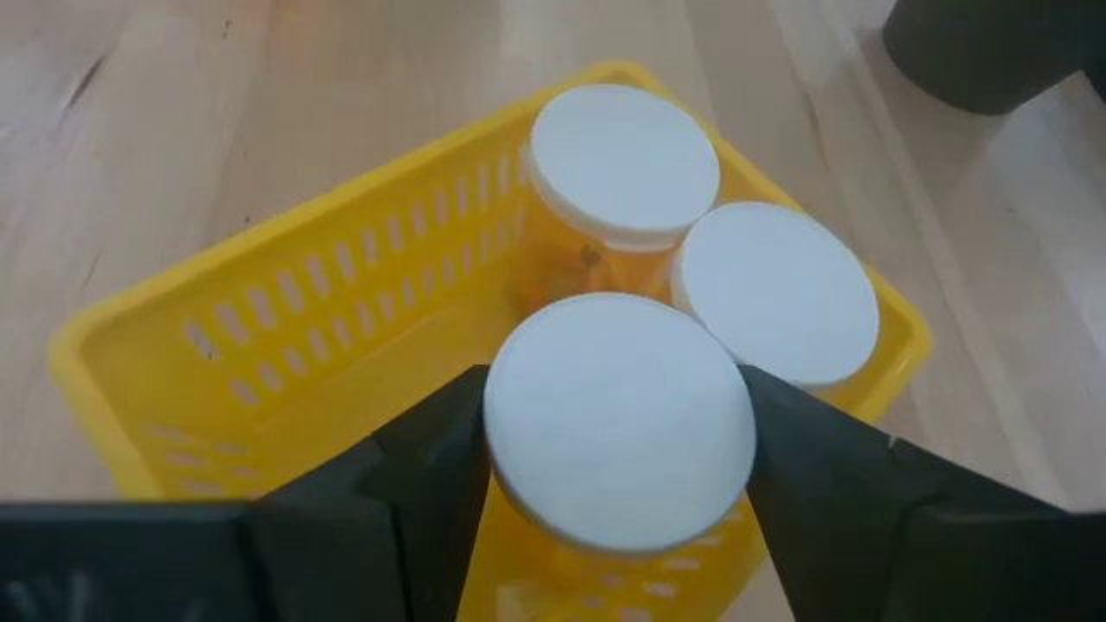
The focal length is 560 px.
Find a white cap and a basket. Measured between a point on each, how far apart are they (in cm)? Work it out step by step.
White cap: pixel (624, 161), depth ≈ 12.9 cm
Basket: pixel (232, 370), depth ≈ 13.0 cm
Gap across the image ≈ 10.3 cm
Depth gap = 13.0 − 12.9 = 0.1 cm
Straight-line distance = √(gap across the image² + depth gap²) = √(10.3² + 0.1²) = 10.3 cm
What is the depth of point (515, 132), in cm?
14.5
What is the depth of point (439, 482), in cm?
7.5
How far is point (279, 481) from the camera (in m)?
0.144
